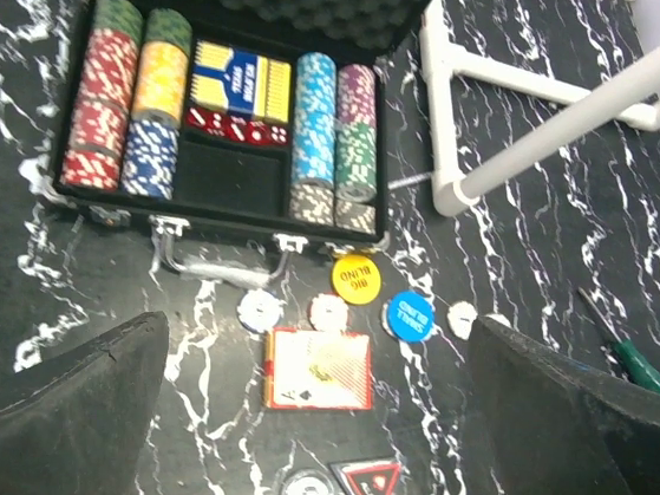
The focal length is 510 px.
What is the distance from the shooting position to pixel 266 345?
0.45 meters

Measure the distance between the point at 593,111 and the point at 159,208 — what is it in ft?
1.12

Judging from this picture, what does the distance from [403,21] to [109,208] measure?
1.073 ft

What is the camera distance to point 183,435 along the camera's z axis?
0.40 meters

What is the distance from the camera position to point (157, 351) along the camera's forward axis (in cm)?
14.4

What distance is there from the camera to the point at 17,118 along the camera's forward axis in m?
0.43

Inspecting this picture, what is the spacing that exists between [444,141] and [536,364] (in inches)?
19.24

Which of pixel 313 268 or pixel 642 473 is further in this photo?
pixel 313 268

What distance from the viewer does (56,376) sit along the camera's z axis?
0.09 m

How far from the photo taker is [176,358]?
0.41 metres

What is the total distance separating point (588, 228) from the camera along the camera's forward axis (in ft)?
2.12

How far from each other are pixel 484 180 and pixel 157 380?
0.41 m

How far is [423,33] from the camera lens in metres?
0.62

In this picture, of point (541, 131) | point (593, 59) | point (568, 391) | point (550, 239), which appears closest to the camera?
point (568, 391)

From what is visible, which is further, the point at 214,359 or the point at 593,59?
the point at 593,59

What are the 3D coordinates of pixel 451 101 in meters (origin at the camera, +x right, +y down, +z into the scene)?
(0.147, -0.177, 0.623)

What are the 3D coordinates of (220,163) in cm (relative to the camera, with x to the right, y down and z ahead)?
(-10.2, -7.8, 47.5)

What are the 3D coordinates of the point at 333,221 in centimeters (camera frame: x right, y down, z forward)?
(0.3, -2.4, 47.1)

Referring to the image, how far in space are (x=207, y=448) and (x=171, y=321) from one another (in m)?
0.11

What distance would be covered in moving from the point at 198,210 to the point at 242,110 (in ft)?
0.38

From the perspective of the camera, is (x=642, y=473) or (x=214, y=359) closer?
(x=642, y=473)

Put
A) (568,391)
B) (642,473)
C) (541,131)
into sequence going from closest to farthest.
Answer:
1. (642,473)
2. (568,391)
3. (541,131)

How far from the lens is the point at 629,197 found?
2.281 feet
